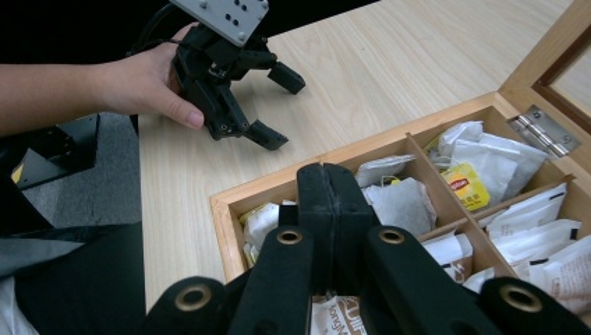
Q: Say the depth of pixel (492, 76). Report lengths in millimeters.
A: The camera is 335 millimeters from pixel (492, 76).
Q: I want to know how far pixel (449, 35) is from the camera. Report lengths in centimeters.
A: It's 38.2 centimeters away.
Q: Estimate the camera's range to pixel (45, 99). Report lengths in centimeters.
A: I'd estimate 28.1 centimeters.
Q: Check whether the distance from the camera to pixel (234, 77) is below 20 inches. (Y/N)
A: Y
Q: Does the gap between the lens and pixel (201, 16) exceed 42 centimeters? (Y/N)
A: N
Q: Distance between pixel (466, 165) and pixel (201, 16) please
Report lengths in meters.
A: Close to 0.220 meters.
